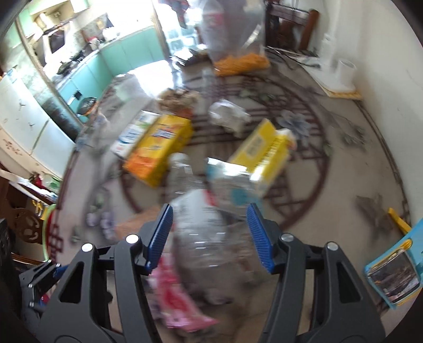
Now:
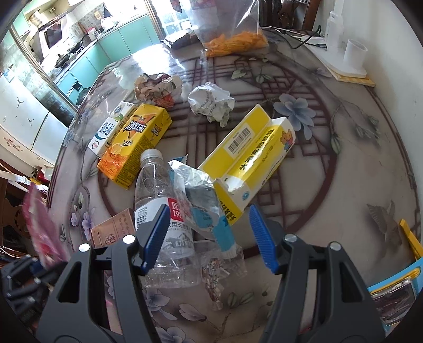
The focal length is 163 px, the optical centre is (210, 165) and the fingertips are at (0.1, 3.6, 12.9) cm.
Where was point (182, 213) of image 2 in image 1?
[217, 199]
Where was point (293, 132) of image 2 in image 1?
[294, 141]
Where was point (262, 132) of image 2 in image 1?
[270, 140]
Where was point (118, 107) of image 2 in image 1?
[142, 116]
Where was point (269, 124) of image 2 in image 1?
[276, 134]
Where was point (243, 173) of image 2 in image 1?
[261, 170]
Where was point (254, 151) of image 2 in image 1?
[266, 154]
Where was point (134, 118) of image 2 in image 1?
[159, 126]
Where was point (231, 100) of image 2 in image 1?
[246, 114]
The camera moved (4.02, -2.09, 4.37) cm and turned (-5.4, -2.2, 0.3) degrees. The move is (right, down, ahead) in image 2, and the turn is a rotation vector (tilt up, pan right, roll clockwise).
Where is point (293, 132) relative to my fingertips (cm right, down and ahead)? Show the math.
Match in image 1: (294, 141)
Lens distortion: too large to triangulate
Estimated depth ≈ 18.2 cm
Right of the camera ≈ 10.4 cm
Down from the camera ≈ -4.2 cm
From the fingertips = (right, down, depth) − fingertips = (10.4, -4.2, 18.2) − (0.1, 3.6, 12.9) = (10.3, -7.8, 5.3) cm
Between the fingers? no
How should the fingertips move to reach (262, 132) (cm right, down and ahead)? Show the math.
Match in image 1: (270, 140)
Lens distortion: too large to triangulate
Estimated depth ≈ 19.0 cm
Right of the camera ≈ 6.3 cm
Down from the camera ≈ -4.1 cm
From the fingertips = (right, down, depth) − fingertips = (6.3, -4.1, 19.0) − (0.1, 3.6, 12.9) = (6.2, -7.7, 6.1) cm
Between the fingers? no
